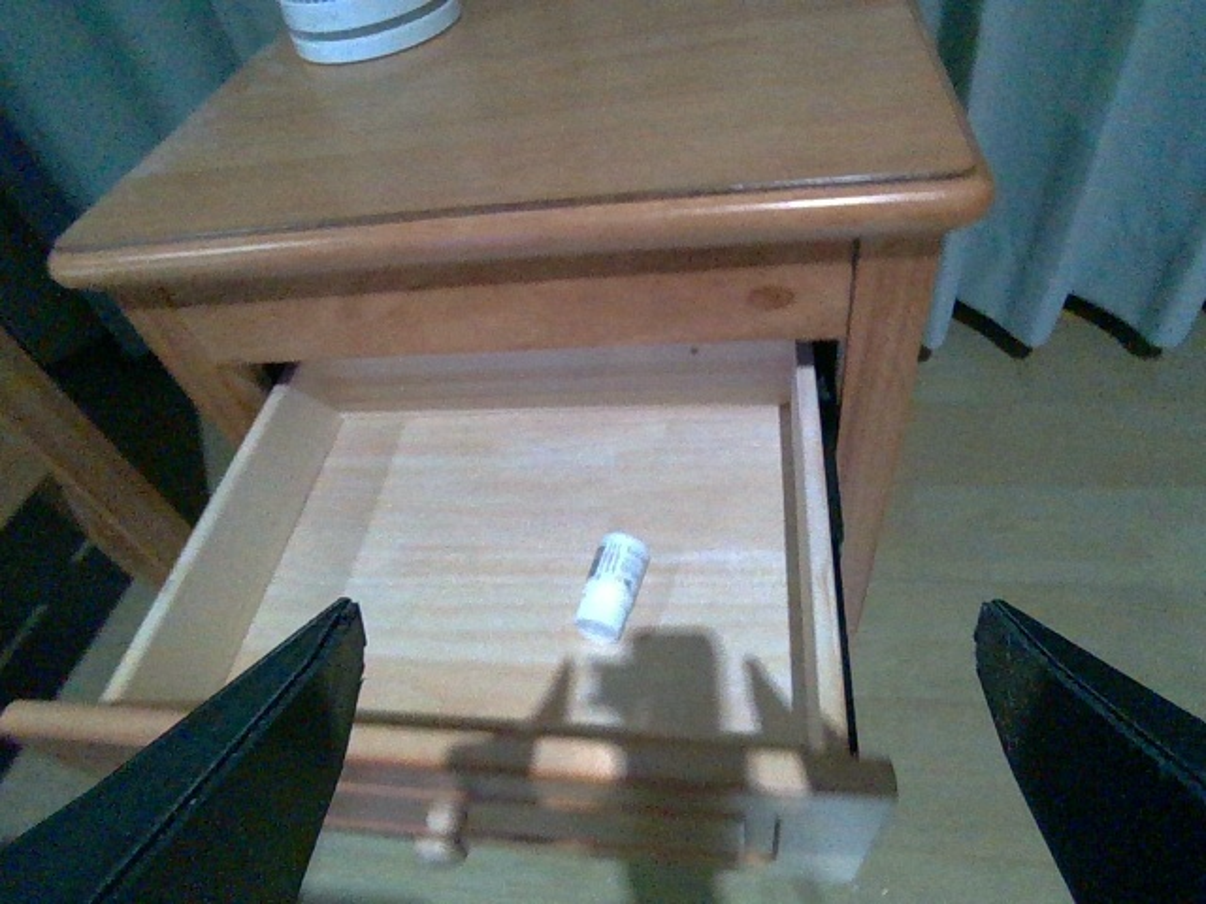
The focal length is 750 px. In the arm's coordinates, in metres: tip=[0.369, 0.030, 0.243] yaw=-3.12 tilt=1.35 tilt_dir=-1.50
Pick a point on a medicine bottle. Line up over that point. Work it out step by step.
Medicine bottle: at (609, 584)
Spot straight below the gripper: (721, 852)
Error right in the picture ≈ -0.059 m
Error up in the picture ≈ 0.206 m
Picture right, in the arm's axes = (cos(yaw), sin(yaw)) = (cos(-3.12), sin(-3.12)) = (-1.000, -0.022)
Picture up, in the arm's axes = (-sin(yaw), cos(yaw)) = (0.022, -1.000)
Move = error right × picture right + error up × picture up = -0.059 × (-1.000, -0.022) + 0.206 × (0.022, -1.000) = (0.064, -0.205) m
Target = tip + move = (0.369, 0.030) + (0.064, -0.205) = (0.433, -0.175) m
Length of the move = √(0.064² + (-0.205)²) = 0.215 m
Already lined up (within 0.02 m)? 0.215 ≥ 0.02, so no
